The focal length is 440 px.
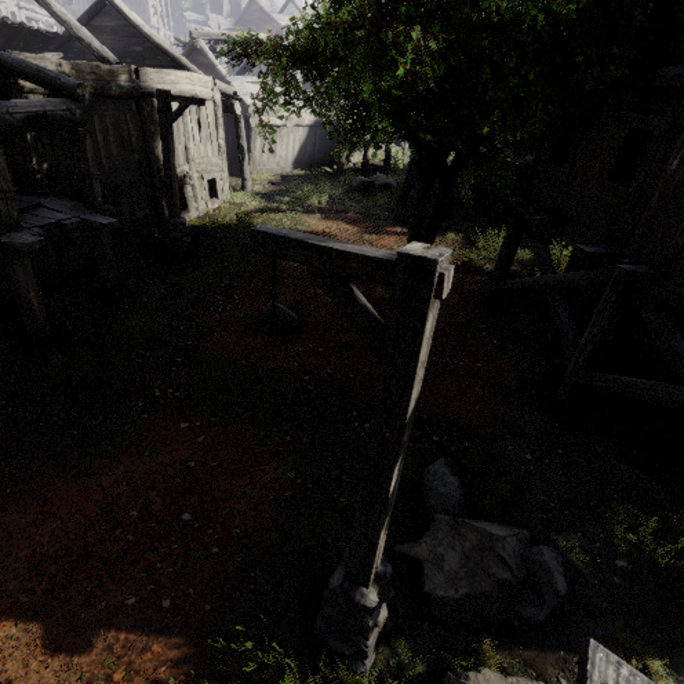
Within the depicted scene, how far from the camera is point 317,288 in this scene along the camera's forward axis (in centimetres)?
1371

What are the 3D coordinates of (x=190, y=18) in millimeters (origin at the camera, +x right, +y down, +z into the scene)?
(-20288, -43105, 59849)

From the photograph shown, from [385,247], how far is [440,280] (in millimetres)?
14690

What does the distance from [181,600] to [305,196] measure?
19.1 metres

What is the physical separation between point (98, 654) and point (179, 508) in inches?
81.7

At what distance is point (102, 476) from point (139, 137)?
12.2m

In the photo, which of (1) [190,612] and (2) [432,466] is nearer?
(1) [190,612]

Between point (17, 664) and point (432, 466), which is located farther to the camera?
point (432, 466)

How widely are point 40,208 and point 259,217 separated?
982 cm

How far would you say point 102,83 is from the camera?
12954mm

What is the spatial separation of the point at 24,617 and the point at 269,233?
5615mm

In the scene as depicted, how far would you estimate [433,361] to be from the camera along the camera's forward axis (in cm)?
1067

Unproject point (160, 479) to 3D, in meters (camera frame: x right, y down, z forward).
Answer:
(-3.00, 2.26, 7.10)

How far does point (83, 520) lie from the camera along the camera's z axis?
6.33 m

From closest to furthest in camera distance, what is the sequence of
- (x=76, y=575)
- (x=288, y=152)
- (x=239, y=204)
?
(x=76, y=575)
(x=239, y=204)
(x=288, y=152)

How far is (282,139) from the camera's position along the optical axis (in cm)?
2533

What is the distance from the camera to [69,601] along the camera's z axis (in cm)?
535

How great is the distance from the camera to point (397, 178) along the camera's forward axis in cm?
2618

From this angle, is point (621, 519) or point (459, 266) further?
point (459, 266)

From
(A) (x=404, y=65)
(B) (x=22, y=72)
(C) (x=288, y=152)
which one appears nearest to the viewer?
(A) (x=404, y=65)

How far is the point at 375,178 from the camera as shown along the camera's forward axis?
996 inches

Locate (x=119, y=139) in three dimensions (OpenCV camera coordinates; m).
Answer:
(-7.05, -6.36, 13.92)

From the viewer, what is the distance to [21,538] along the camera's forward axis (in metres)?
5.99
